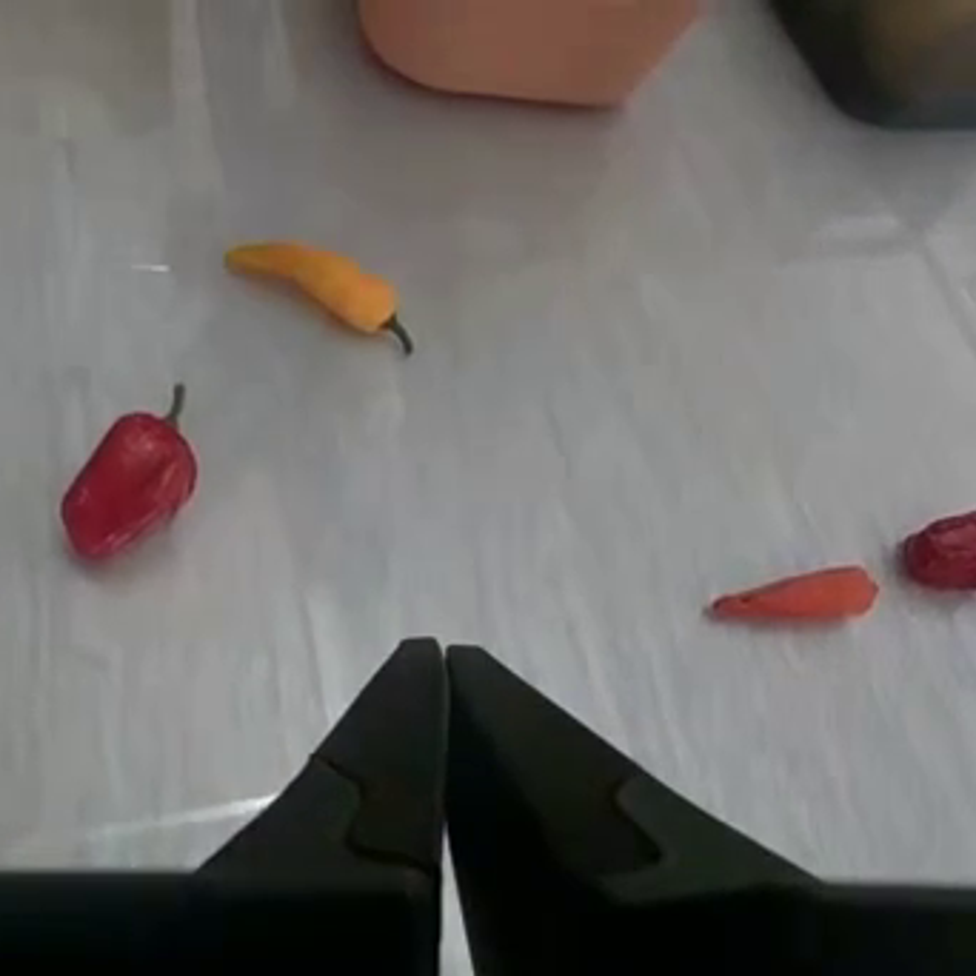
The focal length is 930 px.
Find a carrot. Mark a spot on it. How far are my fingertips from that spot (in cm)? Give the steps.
Where the fingertips would meet: pixel (450, 680), depth ≈ 10.9 cm
Carrot: pixel (831, 595), depth ≈ 28.1 cm
Ahead = object depth - fingertip depth = 28.1 - 10.9 = 17.2 cm
Right of the fingertips ≈ 13.3 cm
Down from the fingertips ≈ 0.4 cm
Total distance = sqrt(ahead^2 + right^2 + down^2) = sqrt(17.2^2 + 13.3^2 + 0.4^2) = 21.7 cm
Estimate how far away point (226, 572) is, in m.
0.249
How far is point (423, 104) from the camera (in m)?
0.352
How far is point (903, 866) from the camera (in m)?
0.260
